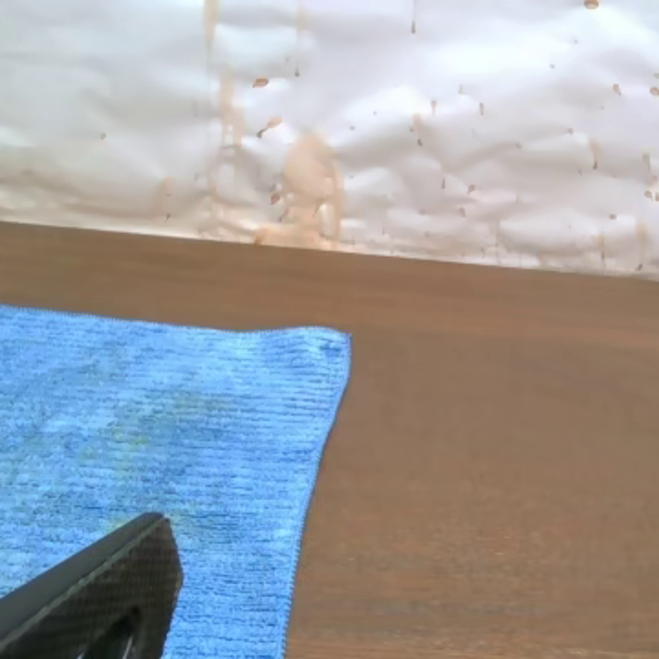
Relative to my gripper, is the cloth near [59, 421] on the left or the right? -> left
how far ahead of the gripper tips is the cloth along its axis -> 21.3 centimeters
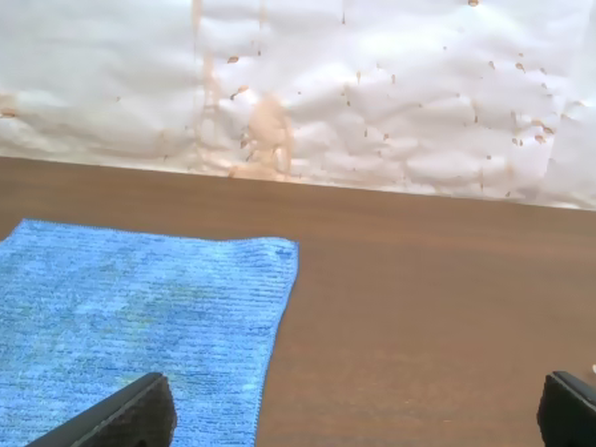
Relative to my gripper, is the cloth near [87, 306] on the left or the right? -> left
how far ahead of the gripper tips is the cloth along its axis -> 21.2 centimeters
